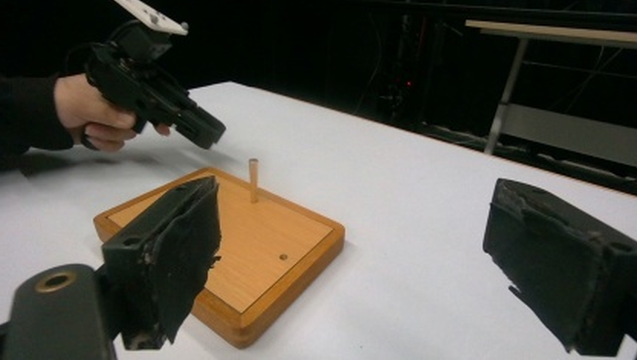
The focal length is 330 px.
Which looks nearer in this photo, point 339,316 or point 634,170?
point 339,316

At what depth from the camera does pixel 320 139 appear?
1.581ft

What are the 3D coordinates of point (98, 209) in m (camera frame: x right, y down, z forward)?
(-0.206, 0.028, 0.310)

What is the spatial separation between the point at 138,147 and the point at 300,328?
1.128 feet

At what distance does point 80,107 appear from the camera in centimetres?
33.2

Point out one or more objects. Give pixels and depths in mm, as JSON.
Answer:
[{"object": "grey plate", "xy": [148, 14], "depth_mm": 319}, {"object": "square wooden board", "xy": [263, 241], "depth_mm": 251}, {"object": "short wooden peg", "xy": [254, 180], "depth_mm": 297}]

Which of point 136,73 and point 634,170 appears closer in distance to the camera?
point 136,73

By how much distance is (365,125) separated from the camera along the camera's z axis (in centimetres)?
54.1

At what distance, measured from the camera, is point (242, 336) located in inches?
7.44

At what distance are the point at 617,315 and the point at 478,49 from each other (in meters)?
2.090

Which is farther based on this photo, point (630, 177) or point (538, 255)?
point (630, 177)

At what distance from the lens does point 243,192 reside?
0.309m

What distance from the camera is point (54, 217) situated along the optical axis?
298 mm

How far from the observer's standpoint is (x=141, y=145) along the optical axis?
1.431ft

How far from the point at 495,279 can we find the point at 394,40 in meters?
2.089

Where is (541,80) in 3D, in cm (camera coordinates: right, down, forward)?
(113.3, -50.8, 167.3)

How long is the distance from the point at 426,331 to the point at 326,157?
25.7 cm

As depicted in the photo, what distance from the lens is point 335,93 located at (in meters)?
1.691
